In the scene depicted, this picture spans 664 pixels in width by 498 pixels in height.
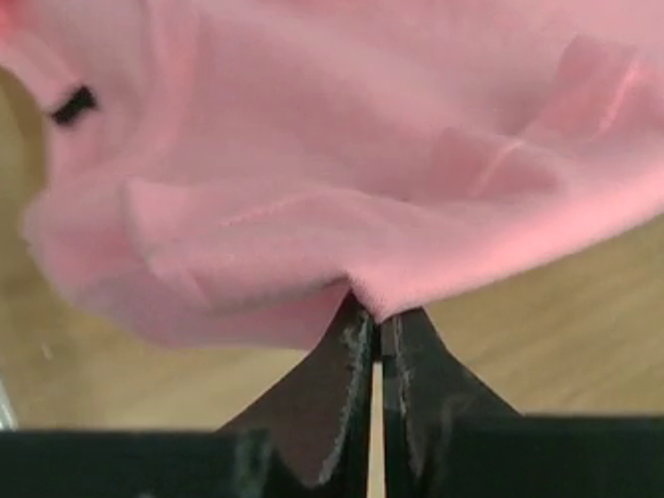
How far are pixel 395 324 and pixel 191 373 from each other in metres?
0.312

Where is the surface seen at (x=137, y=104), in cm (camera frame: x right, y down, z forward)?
(-9.2, -6.9, 37.7)

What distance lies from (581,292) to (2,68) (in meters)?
0.381

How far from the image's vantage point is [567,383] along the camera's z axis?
506mm

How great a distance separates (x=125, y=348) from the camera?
41.3cm

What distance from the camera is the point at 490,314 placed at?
49.5 centimetres

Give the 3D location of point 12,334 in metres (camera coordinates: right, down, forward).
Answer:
(-0.155, 0.041, 0.396)

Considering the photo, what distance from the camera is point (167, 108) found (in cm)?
37.2

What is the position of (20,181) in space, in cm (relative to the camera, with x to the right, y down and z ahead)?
(-15.9, -3.5, 41.2)

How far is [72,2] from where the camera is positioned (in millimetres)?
397

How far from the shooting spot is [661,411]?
52.8cm

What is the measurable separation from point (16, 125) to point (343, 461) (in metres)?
0.390

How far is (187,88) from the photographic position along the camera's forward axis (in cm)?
37.2

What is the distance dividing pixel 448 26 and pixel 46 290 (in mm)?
238

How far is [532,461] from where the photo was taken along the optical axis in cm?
3.4

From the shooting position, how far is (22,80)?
40.6cm

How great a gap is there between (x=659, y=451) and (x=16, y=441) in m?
0.027
